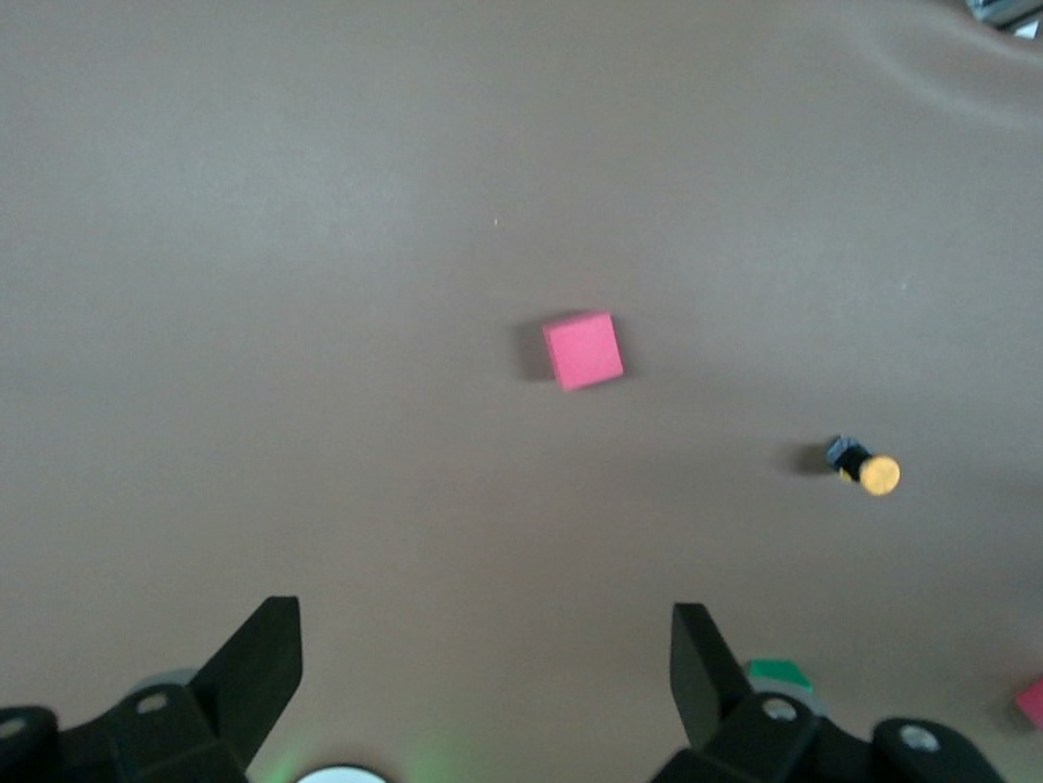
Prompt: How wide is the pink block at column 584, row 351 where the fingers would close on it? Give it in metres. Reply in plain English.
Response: A gripper closing on the pink block at column 584, row 351 needs an opening of about 0.063 m.

